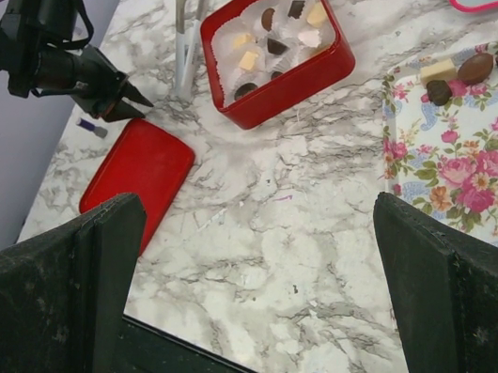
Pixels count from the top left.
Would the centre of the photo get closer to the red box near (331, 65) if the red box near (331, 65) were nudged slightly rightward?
No.
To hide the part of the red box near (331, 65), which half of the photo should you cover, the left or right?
Right.
